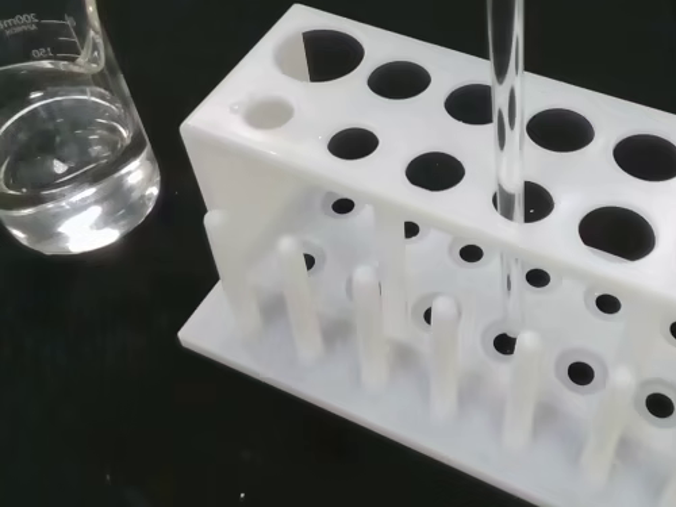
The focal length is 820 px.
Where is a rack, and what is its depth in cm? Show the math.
Location: (258, 183)
Edges: (474, 476), (586, 91)
Apparent size = √((586 − 474)² + (476 − 91)²) = 401 px
Real size ≈ 13.2 cm
Distance from the camera = focal length × real size ÷ apparent size = 820 × 13.2 ÷ 401 = 27.0 cm
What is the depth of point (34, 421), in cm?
29.0
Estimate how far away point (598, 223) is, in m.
0.243
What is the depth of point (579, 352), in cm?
30.1
